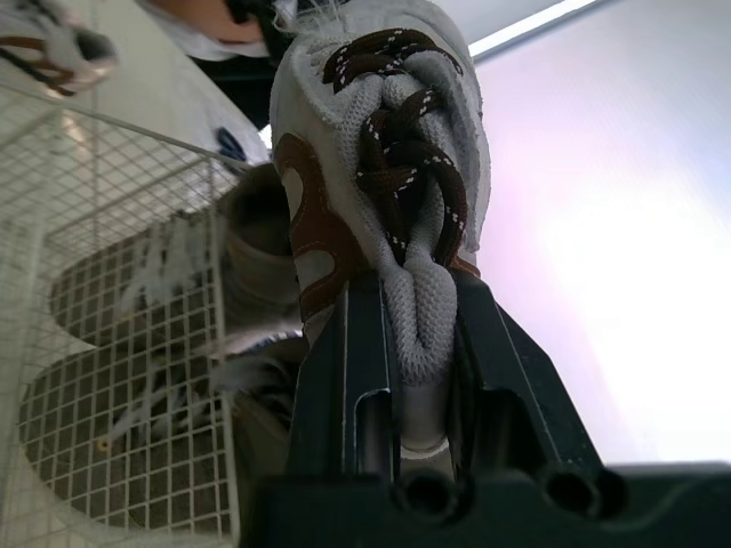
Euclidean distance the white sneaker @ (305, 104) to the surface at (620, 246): 32.5 inches.
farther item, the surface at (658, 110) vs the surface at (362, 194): The surface at (658, 110).
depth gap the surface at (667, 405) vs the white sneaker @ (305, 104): 22.5 inches.
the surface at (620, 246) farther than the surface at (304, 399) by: 28.3 inches.
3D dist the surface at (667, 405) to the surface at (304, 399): 31.1 inches.
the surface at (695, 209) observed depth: 29.4 inches.
